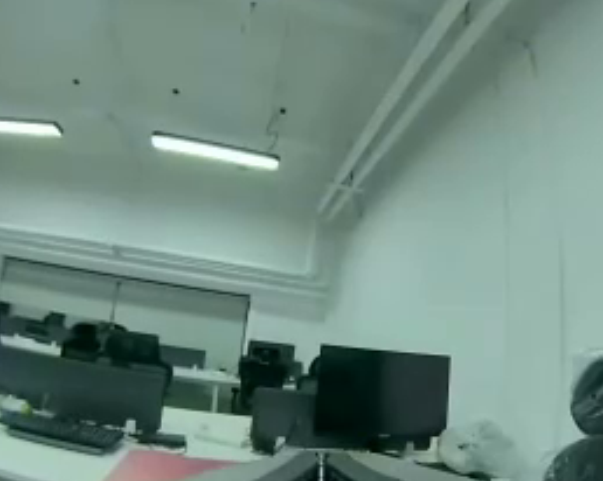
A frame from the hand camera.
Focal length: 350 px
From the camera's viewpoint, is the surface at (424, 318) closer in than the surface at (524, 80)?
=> No
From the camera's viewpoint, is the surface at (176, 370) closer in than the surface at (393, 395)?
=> No
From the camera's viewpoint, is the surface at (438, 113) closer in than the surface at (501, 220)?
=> No
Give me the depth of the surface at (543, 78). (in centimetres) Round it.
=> 141 centimeters
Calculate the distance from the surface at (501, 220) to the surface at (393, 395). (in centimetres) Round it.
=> 99 centimeters
